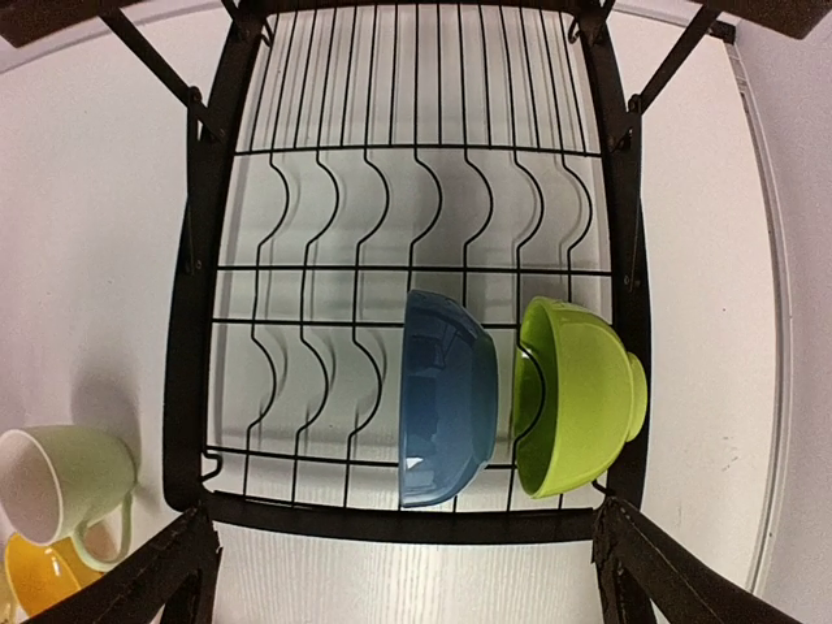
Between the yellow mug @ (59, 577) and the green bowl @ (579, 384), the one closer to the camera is the green bowl.
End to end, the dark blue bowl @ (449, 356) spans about 0.10 m.
